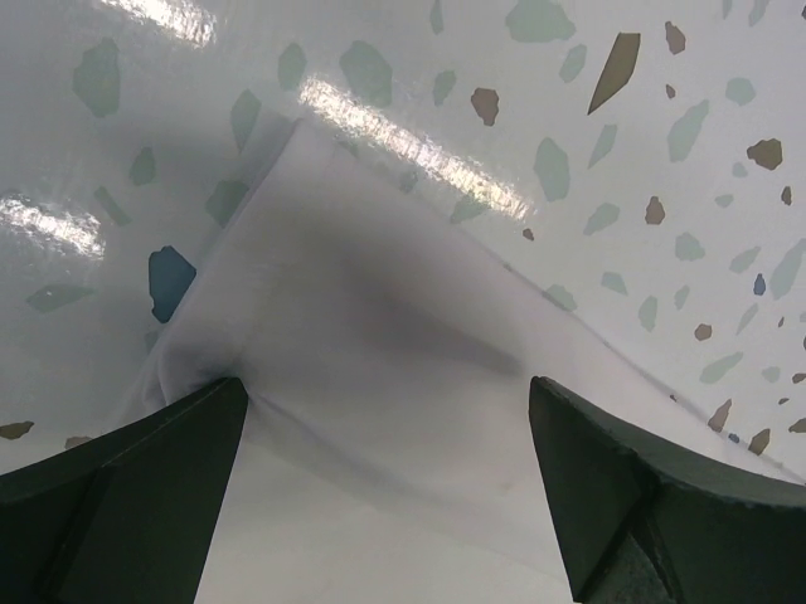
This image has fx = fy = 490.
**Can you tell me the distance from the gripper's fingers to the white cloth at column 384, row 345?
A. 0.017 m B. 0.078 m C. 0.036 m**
A

